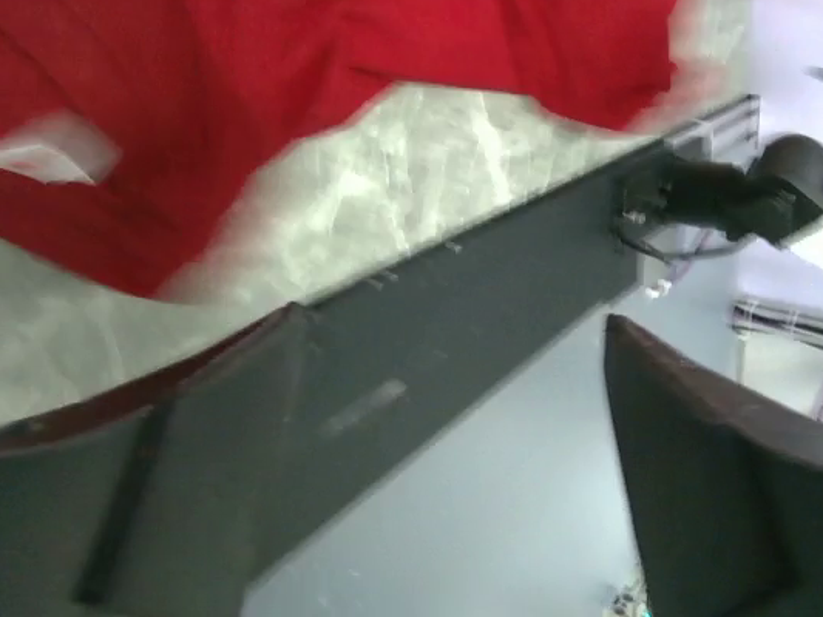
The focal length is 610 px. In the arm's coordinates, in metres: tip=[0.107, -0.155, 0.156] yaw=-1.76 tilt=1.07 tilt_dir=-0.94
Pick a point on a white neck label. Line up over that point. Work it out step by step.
White neck label: at (47, 156)
Spot straight below the gripper: (182, 250)
Offset right in the picture: about -0.042 m
Offset up in the picture: about 0.037 m
Picture right, in the arm's axes = (cos(yaw), sin(yaw)) = (cos(-1.76), sin(-1.76)) = (-0.188, -0.982)
Picture up, in the arm's axes = (-sin(yaw), cos(yaw)) = (0.982, -0.188)
Move = offset right * picture right + offset up * picture up = -0.042 * (-0.188, -0.982) + 0.037 * (0.982, -0.188) = (0.044, 0.034) m
Target = tip + move = (0.107, -0.155) + (0.044, 0.034) = (0.151, -0.121) m
Distance to move = sqrt(0.044^2 + 0.034^2) = 0.056 m
Lined up to begin with (within 0.02 m)? 0.056 >= 0.02, so no
